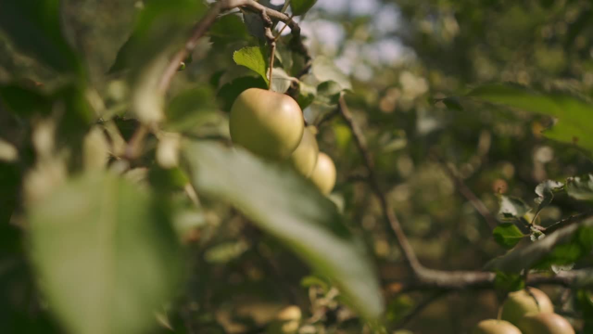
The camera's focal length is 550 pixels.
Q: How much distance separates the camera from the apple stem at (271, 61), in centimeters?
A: The apple stem at (271, 61) sits about 43.1 cm away.
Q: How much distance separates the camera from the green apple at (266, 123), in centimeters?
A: The green apple at (266, 123) sits about 40.3 cm away.
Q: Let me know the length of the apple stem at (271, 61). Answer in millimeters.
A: around 38 mm
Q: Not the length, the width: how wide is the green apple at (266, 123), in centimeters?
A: I'd estimate 5.7 cm.
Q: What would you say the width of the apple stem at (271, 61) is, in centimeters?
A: Maybe 0.3 cm.
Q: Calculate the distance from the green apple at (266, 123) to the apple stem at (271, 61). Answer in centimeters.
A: My estimate is 5.8 cm.
